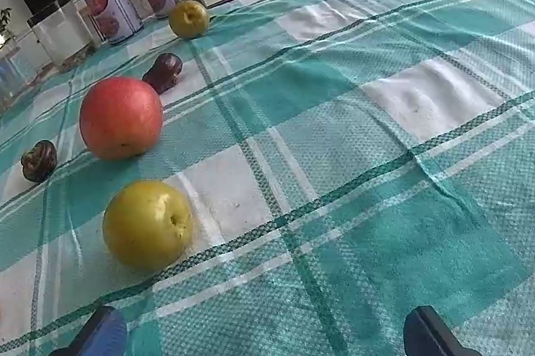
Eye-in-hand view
If I'm facing the camera, should I look to my right or left of the dark purple fruit located at 39,163 to find the yellow-green fruit located at 147,223?
Left.
Which is safer from a crop that removes the top part of the photo, the yellow-green fruit located at 147,223 or the red apple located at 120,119?
The yellow-green fruit.
Cutting a taut straight cable from the camera to each object, which object, the yellow-green fruit located at 147,223 or the dark purple fruit located at 39,163, gets the longer cable?
The dark purple fruit.
If the robot shifts sideways to the camera's right, does it go away from or toward the red apple?
Away from.
